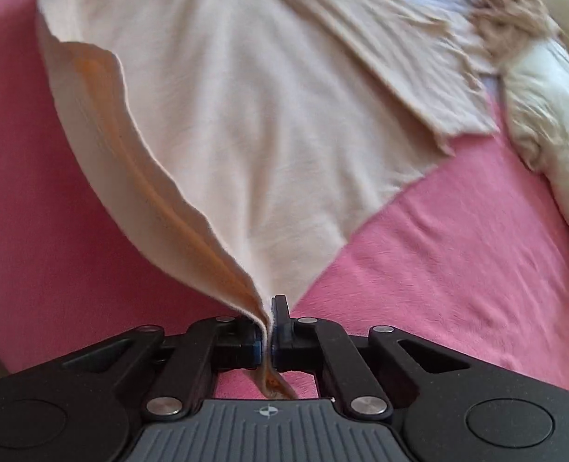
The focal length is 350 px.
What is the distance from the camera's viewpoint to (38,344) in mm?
128

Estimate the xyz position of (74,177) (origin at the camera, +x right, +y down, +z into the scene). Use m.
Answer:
(-0.109, -0.028, 0.156)

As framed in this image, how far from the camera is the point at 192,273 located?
121mm

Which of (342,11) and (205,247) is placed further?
(342,11)

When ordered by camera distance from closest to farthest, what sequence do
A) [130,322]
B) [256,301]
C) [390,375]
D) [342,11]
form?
[390,375], [256,301], [130,322], [342,11]

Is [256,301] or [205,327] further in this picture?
[256,301]

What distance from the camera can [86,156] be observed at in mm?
121

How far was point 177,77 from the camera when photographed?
0.189 meters

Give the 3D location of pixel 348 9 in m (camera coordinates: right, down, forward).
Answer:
(0.062, -0.204, 0.268)

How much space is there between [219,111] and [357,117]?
9.8cm

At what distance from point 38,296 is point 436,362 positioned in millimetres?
166

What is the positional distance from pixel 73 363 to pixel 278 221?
138mm

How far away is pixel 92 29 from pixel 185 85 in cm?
8.5

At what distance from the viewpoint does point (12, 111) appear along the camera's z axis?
0.489 feet

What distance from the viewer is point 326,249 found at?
19.3cm

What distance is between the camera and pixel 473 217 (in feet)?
0.796

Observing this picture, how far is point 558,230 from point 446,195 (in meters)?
0.257

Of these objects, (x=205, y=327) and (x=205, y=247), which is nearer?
(x=205, y=327)

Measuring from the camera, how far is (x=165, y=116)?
0.181 meters

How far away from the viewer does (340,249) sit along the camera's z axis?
19.6 centimetres

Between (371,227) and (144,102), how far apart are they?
15.5cm

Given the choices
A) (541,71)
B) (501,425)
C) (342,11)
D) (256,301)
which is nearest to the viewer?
(501,425)

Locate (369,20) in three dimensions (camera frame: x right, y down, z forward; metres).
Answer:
(0.084, -0.200, 0.279)
